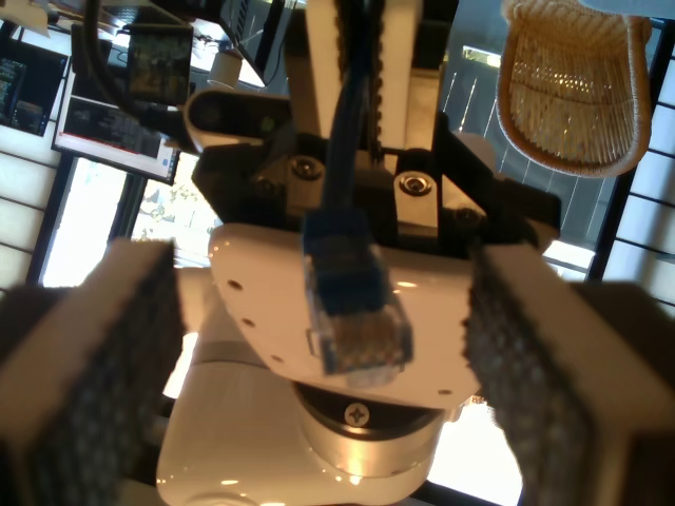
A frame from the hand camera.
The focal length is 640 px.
Prompt: Distance from point (630, 202) to point (614, 213) (meters)? Answer in a sentence.
Response: Point (614, 213) and point (630, 202) sit about 0.06 m from each other.

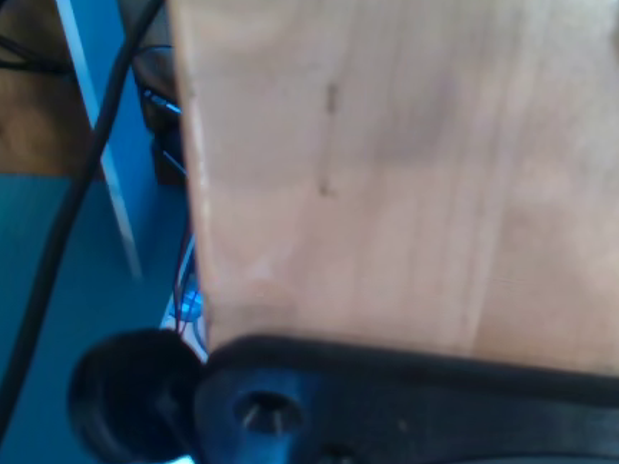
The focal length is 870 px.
Prompt: Distance from point (270, 125) to point (562, 308) (meters)? Answer in a sentence.
Response: Point (562, 308) and point (270, 125) sit about 0.05 m from each other.

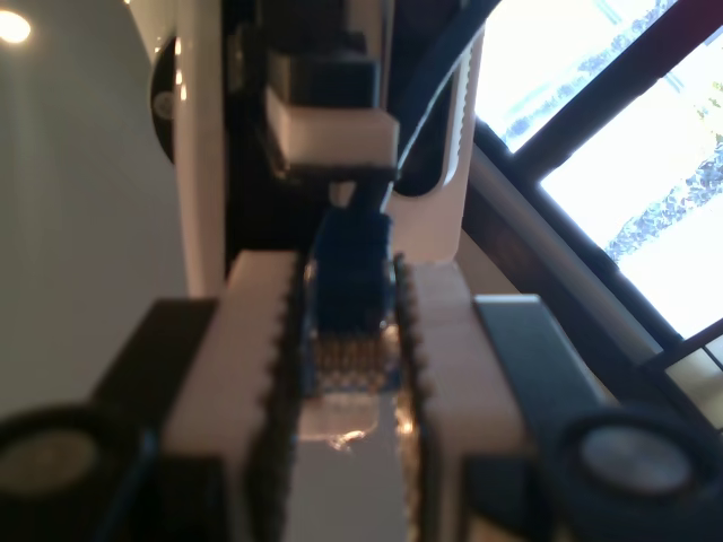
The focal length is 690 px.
Prompt: Distance from point (521, 524) to point (78, 505) (meters)? Answer in a sentence.
Response: Point (78, 505) and point (521, 524) sit about 0.04 m from each other.

